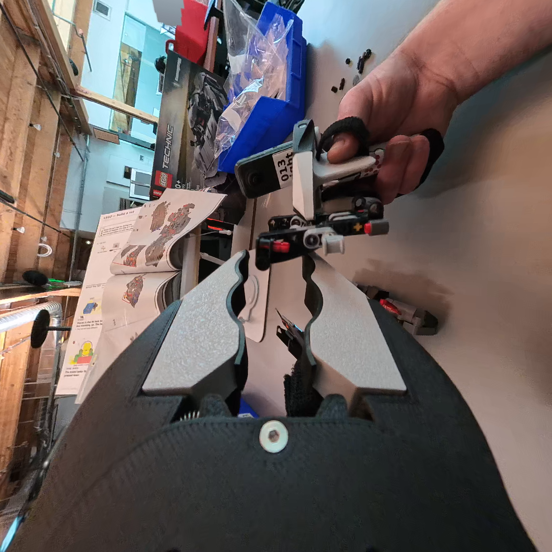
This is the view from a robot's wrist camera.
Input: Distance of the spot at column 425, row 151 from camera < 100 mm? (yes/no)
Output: no
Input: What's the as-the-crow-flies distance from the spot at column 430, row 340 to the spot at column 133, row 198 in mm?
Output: 1594 mm
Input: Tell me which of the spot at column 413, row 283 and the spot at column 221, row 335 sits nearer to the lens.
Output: the spot at column 221, row 335
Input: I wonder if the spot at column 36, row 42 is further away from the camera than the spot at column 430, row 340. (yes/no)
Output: yes
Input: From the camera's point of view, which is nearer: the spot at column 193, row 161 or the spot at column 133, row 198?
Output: the spot at column 193, row 161
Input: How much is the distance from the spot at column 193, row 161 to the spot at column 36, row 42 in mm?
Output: 6982 mm
